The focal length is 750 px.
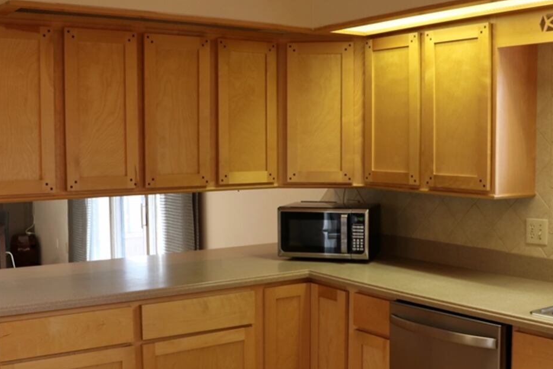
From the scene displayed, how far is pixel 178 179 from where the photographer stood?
11.8 ft

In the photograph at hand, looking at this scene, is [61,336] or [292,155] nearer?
[61,336]

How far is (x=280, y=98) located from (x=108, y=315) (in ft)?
4.72

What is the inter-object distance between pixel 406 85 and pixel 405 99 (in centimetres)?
6

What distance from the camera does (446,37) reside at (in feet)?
10.7

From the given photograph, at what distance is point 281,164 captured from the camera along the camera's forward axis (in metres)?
3.87

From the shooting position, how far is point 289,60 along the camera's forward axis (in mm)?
3806

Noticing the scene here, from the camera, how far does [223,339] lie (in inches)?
130

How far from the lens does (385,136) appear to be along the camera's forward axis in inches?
142

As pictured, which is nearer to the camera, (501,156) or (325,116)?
(501,156)

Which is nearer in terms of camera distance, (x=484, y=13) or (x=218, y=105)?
(x=484, y=13)

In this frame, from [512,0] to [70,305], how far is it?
80.5 inches

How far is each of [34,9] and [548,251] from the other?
2.38m

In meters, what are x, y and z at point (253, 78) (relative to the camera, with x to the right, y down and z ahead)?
(-0.11, -0.52, 3.77)

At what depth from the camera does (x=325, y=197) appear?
431cm

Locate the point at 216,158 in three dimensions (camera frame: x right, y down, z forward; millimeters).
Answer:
(-293, -124, 3705)

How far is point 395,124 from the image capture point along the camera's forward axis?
3.55 meters

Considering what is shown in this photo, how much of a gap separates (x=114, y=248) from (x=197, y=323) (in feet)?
14.0

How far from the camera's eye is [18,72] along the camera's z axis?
3.21 meters

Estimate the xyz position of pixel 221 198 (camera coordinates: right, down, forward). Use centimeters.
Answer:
(-37, 10, 511)

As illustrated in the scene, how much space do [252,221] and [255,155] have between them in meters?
1.05
